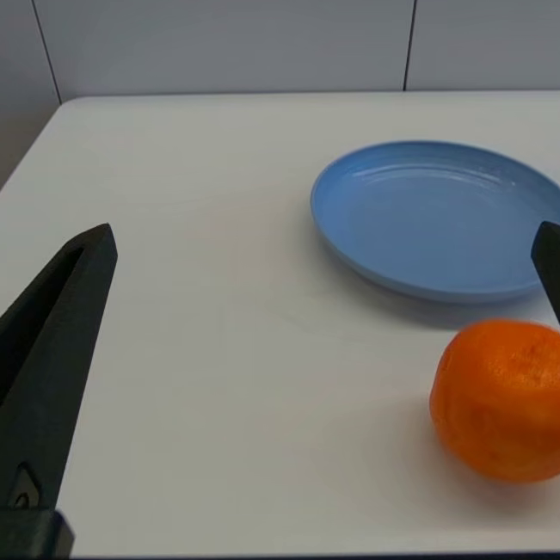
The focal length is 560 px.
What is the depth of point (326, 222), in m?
0.424
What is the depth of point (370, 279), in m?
0.376
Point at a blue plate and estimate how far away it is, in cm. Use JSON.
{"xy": [433, 210], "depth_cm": 45.0}
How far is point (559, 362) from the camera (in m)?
0.255
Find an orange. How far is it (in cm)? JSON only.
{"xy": [513, 414], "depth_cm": 24.8}
